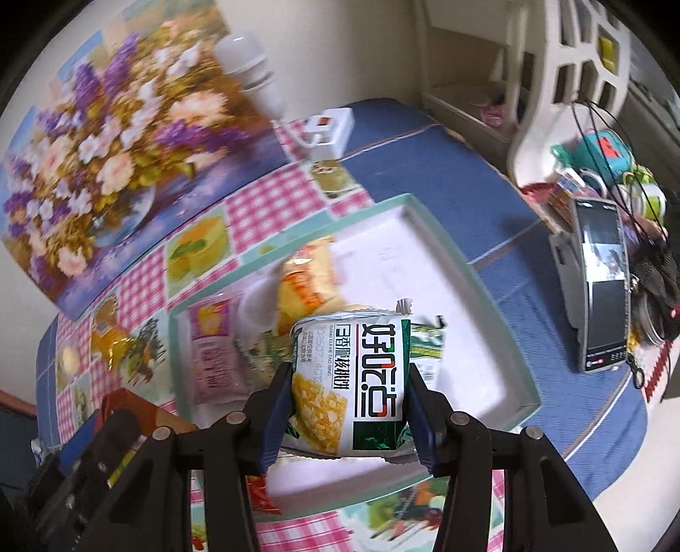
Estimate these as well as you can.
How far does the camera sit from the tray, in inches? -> 9.3
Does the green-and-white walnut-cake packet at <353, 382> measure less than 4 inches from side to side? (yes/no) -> yes
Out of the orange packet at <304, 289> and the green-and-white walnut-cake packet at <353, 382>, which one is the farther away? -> orange packet
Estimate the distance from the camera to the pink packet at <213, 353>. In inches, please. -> 8.0
